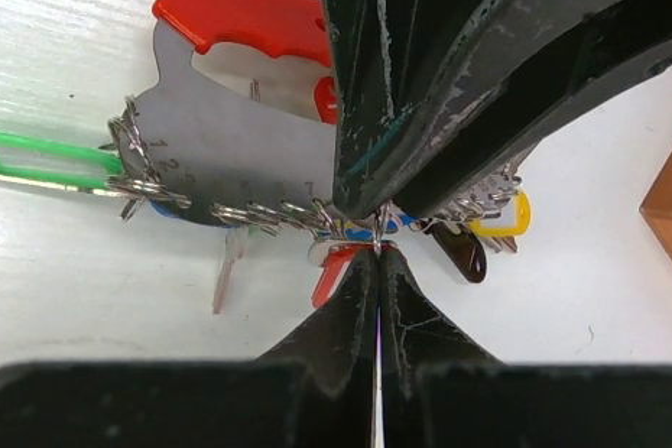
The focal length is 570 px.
Prompt: Moving from the yellow tag seen at column 513, row 221 to the red curved handle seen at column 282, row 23, does the horizontal pixel coordinate increase? Answer in JSON.
Response: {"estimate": "no"}

Prompt: Compared with the red curved handle, does the yellow tag seen at column 513, row 221 need the focus ring turned more toward infinity? Answer in JSON.
Response: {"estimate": "yes"}

Prompt: If you set aside whichever of the red curved handle and the yellow tag seen at column 513, row 221 is farther from the camera, is the yellow tag seen at column 513, row 221 what remains? Answer in JSON.
Response: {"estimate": "no"}

Prompt: Which direction, right or left, in the camera's frame, would you tell someone to slide the gripper so it sits level with the yellow tag seen at column 513, row 221 side to side? Answer in JSON.
Response: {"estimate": "right"}

Prompt: Turn the image a quarter turn counterclockwise. Which of the red curved handle or the yellow tag seen at column 513, row 221 would then be further right? Answer in JSON.
Response: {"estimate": "the yellow tag"}

